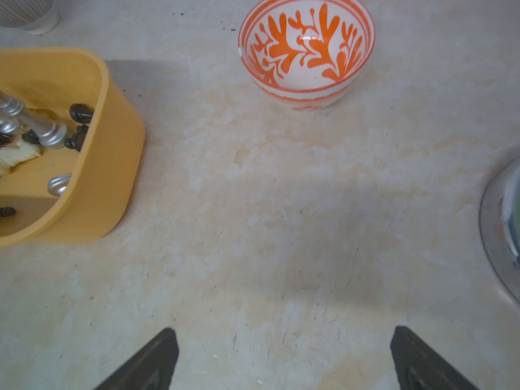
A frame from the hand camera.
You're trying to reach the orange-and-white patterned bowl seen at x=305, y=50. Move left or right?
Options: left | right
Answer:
right
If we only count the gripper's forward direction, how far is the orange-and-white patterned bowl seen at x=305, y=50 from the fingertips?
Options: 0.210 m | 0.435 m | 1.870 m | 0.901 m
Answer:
0.210 m
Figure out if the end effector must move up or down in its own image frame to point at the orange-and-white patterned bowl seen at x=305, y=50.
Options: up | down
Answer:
up
